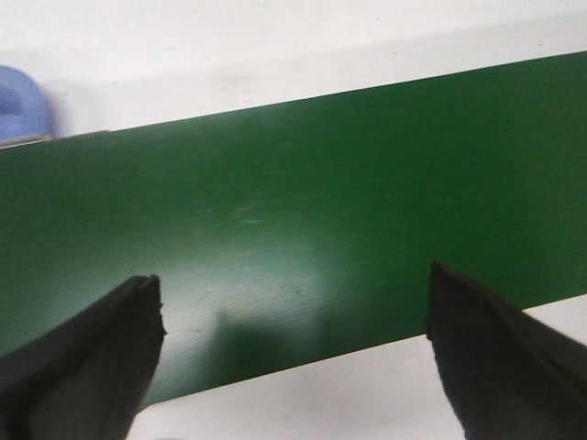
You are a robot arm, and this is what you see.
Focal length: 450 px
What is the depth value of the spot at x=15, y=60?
Looks like 349 mm.
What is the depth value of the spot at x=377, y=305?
Looks like 250 mm.
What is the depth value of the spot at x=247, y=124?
Looks like 275 mm.
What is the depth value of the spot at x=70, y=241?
Looks like 250 mm.
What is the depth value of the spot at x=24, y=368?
Looks like 73 mm.
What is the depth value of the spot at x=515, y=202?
Looks like 271 mm.
